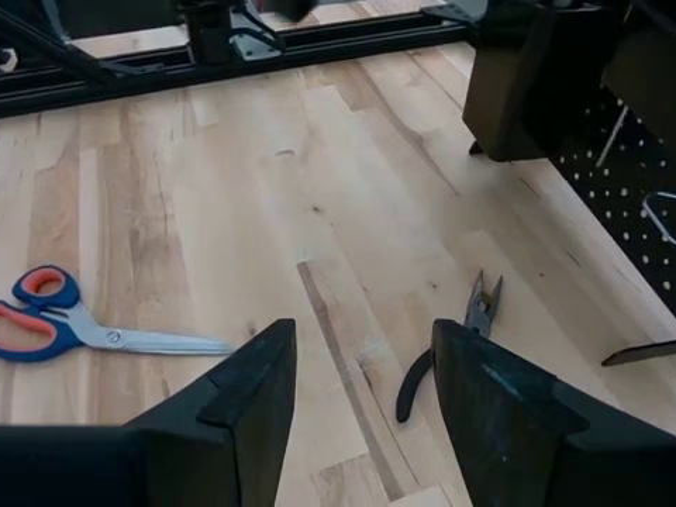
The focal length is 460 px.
How far into the scene is pixel (217, 149), counting from the camera in millimeters?
Answer: 493 mm.
what is distance between pixel (145, 348) and pixel (217, 149)
(in millimeters)
Answer: 247 mm.
Going by depth from the camera, is pixel (145, 348) the nearer one relative to pixel (504, 273)?
Answer: Yes.
Which is the closer of the two, pixel (357, 358) or pixel (131, 173)?
Answer: Pixel (357, 358).
